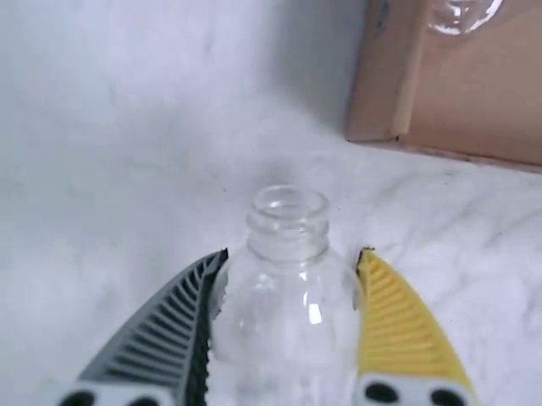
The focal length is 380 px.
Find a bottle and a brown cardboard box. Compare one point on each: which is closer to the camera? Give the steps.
Bottle: pixel (284, 312), depth ≈ 10.8 cm
Brown cardboard box: pixel (432, 92), depth ≈ 15.1 cm
Depths: 10.8 < 15.1
Closer: bottle
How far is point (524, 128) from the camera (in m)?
0.154
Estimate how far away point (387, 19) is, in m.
0.118
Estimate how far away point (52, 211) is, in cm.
15.4
